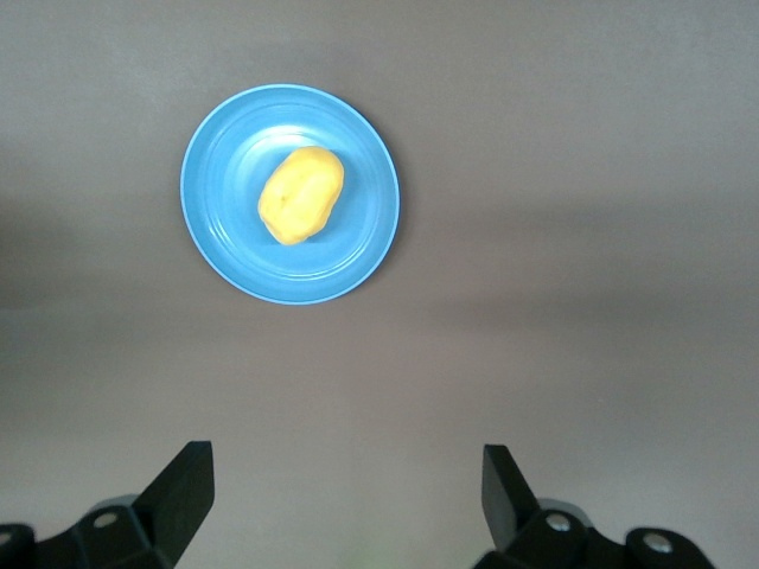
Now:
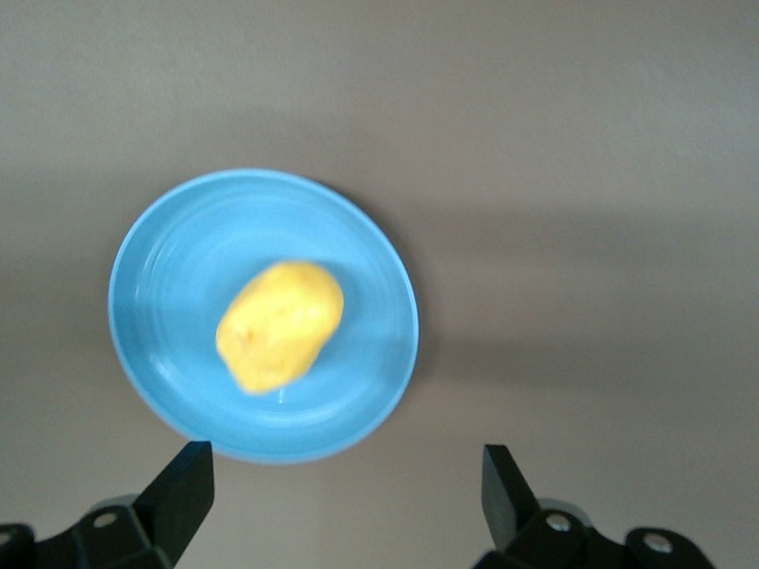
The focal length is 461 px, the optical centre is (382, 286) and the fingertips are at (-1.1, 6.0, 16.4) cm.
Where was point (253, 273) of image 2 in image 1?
[279, 163]
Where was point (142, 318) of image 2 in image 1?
[203, 199]
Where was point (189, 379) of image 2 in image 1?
[238, 243]
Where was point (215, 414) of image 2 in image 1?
[261, 271]
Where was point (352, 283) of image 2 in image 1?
[350, 165]
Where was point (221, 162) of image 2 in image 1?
[249, 84]
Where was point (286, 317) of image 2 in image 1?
[306, 180]
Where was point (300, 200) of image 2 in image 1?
[308, 107]
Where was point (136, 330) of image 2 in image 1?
[199, 208]
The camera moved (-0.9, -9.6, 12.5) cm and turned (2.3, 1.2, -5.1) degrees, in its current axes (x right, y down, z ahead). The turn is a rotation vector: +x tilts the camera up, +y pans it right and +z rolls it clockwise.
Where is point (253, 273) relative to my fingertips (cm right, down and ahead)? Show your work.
In image 1: (279, 163)
Lens distortion: small
Corrected for the turn = (279, 163) rotated by (-2.3, -1.2, 5.1) degrees = (280, 173)
Shift in y = 173 - 273 = -100 px
Pixels from centre = 173 - 286 = -113 px
Depth = (focal length × move down - pixels from centre × move ahead) / shift = (461 × (-9.6) - (-113) × 12.5) / (-100) = (-4425.6 - (-1412.5)) / (-100) = -3013.1 / (-100) = 30.1 cm
Right of the camera = (x - centre x) × depth / focal length = (253 - 382) × 30.1 / 461 = -8.4 cm
Down from the camera = (y - centre y) × depth / focal length = (273 - 286) × 30.1 / 461 = -0.8 cm
Offset = (right, down, depth) - fingertips = (-8.4, -0.8, 30.1) - (-1.1, 6.0, 16.4) = (-7.3, -6.8, 13.7) cm
Would the fingertips close on that exact spot? no
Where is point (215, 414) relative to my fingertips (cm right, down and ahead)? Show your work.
In image 1: (261, 271)
Lens distortion: small
Corrected for the turn = (261, 271) rotated by (-2.3, -1.2, 5.1) degrees = (252, 278)
Shift in y = 278 - 414 = -136 px
Pixels from centre = 278 - 286 = -8 px
Depth = (focal length × move down - pixels from centre × move ahead) / shift = (461 × (-9.6) - (-8) × 12.5) / (-136) = (-4425.6 - (-100)) / (-136) = -4325.6 / (-136) = 31.8 cm
Right of the camera = (x - centre x) × depth / focal length = (215 - 382) × 31.8 / 461 = -11.5 cm
Down from the camera = (y - centre y) × depth / focal length = (414 - 286) × 31.8 / 461 = 8.8 cm
Offset = (right, down, depth) - fingertips = (-11.5, 8.8, 31.8) - (-1.1, 6.0, 16.4) = (-10.4, 2.8, 15.4) cm
Would the fingertips close on that exact spot? no
